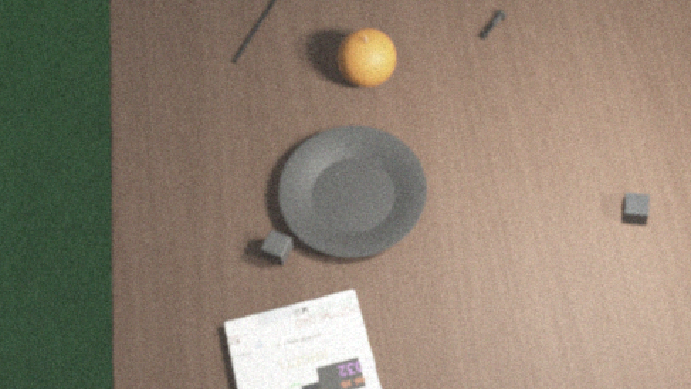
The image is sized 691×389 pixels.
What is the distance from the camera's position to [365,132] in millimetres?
1388

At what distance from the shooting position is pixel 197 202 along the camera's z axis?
1372mm

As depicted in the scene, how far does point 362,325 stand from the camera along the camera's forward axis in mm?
1274

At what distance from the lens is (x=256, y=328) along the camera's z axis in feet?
4.197

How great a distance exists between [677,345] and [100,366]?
4.340ft

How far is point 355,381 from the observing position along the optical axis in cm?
124.4

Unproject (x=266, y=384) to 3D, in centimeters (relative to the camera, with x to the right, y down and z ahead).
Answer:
(-9.0, 21.5, 124.8)

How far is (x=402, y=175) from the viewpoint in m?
1.364

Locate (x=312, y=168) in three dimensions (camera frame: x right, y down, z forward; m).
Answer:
(-0.041, -0.033, 1.377)

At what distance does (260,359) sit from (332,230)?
0.184 m

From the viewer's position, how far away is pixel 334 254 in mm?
1309

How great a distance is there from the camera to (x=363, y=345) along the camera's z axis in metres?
1.263

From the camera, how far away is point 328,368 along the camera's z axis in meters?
1.253

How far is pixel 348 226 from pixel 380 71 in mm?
208

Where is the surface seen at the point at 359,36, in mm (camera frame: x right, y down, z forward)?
(18, -205, 1394)
